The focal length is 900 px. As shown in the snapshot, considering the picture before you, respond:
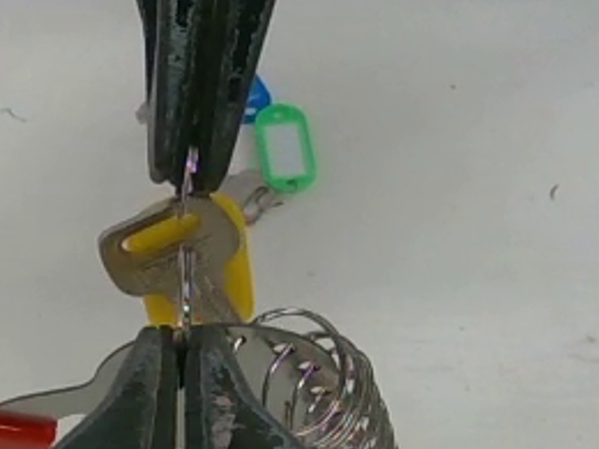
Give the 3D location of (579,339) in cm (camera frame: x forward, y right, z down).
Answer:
(31.4, 9.3, 3.9)

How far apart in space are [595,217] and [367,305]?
9.0 cm

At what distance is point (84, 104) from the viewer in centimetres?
41.0

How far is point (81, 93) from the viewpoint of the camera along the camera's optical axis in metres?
0.415

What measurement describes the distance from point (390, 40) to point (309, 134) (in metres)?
0.065

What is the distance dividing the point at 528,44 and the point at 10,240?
0.236m

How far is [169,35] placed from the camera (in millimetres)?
132

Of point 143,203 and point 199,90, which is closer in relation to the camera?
point 199,90

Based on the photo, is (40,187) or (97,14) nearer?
(40,187)

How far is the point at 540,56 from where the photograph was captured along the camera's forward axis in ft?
1.292

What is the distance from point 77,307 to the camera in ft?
1.131

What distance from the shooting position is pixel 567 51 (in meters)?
0.394

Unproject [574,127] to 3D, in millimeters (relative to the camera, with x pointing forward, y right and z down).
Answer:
(369, 107, -38)

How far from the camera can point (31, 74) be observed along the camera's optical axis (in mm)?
427

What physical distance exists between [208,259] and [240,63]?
1.42 inches

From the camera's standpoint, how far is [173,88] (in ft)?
0.446

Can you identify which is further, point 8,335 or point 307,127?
point 307,127

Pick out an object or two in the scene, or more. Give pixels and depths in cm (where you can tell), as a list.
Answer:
- green tag (286,148): 37.3 cm
- blue tag (254,97)
- thin metal keyring (187,295)
